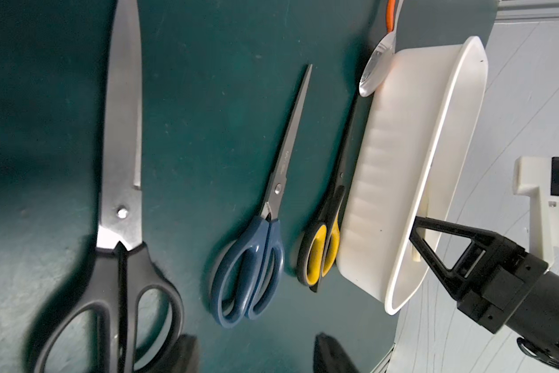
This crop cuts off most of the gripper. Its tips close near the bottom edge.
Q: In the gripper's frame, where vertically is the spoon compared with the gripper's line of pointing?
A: 6.0 centimeters up
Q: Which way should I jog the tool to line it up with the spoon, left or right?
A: right
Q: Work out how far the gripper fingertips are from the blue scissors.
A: 9.7 centimeters
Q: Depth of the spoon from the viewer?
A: 24.8 centimeters
